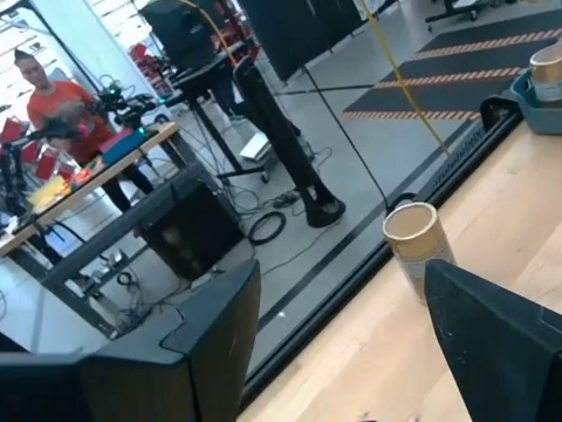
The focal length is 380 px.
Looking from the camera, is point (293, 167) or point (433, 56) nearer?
point (293, 167)

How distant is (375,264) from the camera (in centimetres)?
51.1

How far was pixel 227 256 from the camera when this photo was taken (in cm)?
250.7

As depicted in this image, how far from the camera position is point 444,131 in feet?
7.58

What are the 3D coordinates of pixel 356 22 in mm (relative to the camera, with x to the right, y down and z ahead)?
(1112, -2758, 5512)

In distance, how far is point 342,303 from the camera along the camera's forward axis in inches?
19.42

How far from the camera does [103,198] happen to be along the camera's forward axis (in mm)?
2881

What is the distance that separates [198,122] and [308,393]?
2.96 metres

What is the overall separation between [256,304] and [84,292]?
9.350ft

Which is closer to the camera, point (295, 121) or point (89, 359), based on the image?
point (89, 359)

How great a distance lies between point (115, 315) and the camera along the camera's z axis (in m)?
2.61

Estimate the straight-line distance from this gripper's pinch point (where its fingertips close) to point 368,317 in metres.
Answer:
0.38

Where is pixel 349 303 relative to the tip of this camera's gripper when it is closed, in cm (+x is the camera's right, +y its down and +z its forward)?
(7.4, 10.1, 38.7)

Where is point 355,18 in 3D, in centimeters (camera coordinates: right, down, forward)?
(108.8, -281.0, 547.8)

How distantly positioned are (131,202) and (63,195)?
38.3 cm

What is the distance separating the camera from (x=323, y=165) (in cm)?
282.1

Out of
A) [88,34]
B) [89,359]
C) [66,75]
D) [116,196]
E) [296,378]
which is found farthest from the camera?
[88,34]

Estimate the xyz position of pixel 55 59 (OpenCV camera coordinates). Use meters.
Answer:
(-1.702, -1.148, 2.973)

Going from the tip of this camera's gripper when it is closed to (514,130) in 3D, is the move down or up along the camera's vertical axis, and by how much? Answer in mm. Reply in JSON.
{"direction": "up", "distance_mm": 152}

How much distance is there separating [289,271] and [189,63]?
70.34 inches

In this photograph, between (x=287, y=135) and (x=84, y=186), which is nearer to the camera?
(x=287, y=135)

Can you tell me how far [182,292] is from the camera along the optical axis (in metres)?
2.44

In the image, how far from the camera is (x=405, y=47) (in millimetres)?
4000

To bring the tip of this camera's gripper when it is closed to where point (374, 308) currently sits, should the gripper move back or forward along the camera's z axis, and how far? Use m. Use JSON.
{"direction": "forward", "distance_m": 0.358}

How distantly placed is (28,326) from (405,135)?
134.15 inches

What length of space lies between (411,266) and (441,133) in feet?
7.19

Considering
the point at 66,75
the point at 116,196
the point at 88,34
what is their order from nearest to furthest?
the point at 116,196, the point at 66,75, the point at 88,34
